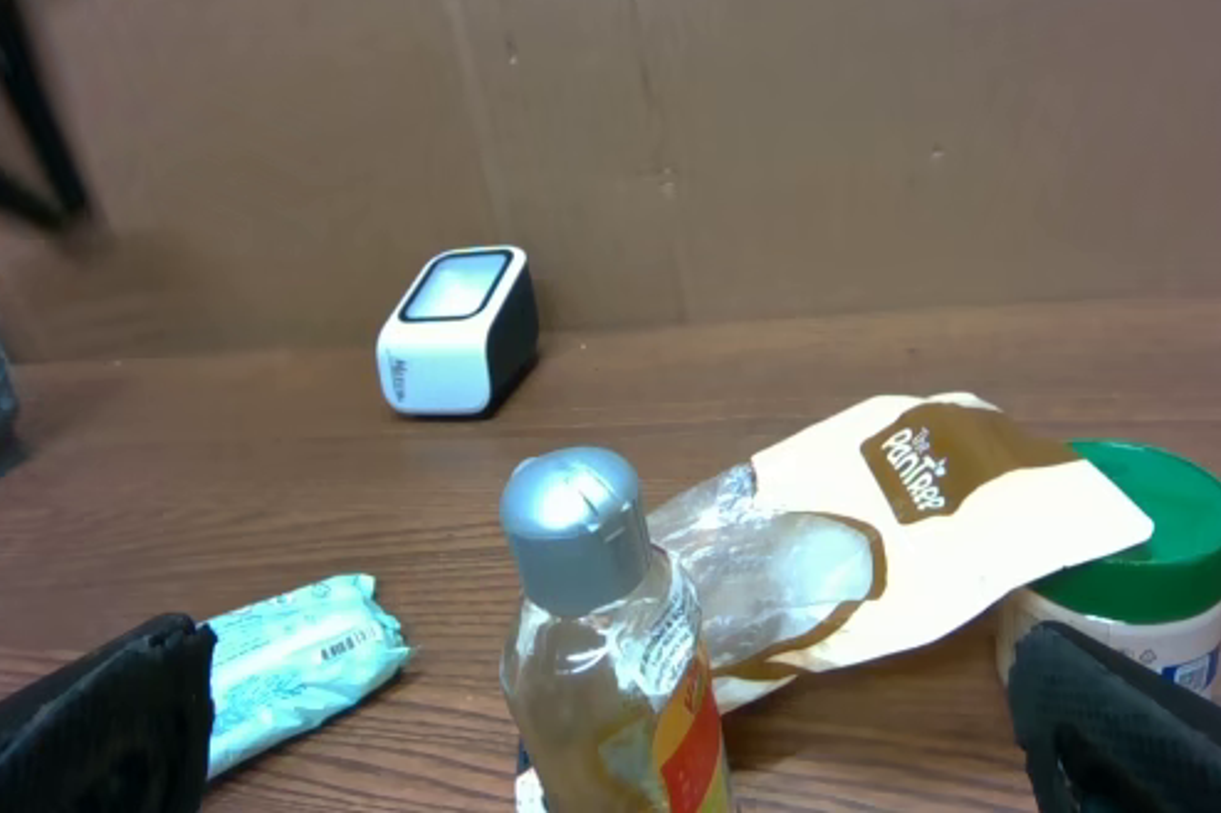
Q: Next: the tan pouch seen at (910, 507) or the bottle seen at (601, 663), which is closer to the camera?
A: the bottle
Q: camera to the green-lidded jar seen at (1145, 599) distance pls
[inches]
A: 9.0 inches
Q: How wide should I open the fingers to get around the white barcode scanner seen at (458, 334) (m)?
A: 0.116 meters
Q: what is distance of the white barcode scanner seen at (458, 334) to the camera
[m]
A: 0.549 meters
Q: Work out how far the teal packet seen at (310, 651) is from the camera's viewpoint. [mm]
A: 345 millimeters
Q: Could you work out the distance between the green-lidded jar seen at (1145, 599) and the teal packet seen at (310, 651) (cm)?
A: 31.4 centimeters
